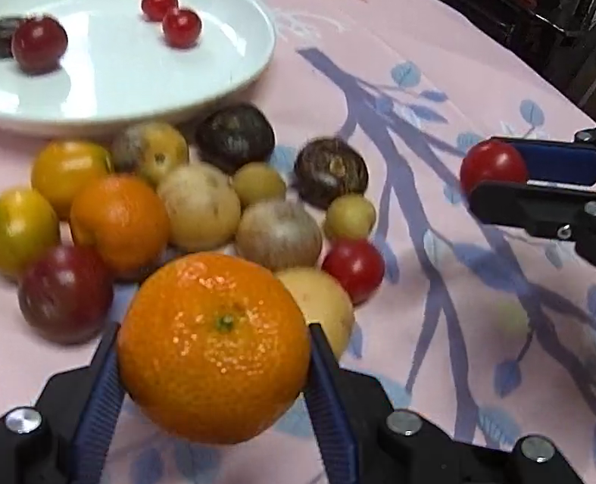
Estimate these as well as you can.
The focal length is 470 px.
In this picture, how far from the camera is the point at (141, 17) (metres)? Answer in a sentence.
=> From the lens, the point at (141, 17) is about 0.34 metres away.
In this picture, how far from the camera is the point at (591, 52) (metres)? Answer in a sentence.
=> From the lens, the point at (591, 52) is about 0.82 metres away.
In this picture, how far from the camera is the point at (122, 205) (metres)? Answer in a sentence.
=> From the lens, the point at (122, 205) is about 0.18 metres away.
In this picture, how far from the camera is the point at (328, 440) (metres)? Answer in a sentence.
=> From the lens, the point at (328, 440) is about 0.09 metres away.
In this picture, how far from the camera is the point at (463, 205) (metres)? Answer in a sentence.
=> From the lens, the point at (463, 205) is about 0.29 metres away.
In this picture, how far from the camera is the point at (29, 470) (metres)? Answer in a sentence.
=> From the lens, the point at (29, 470) is about 0.06 metres away.
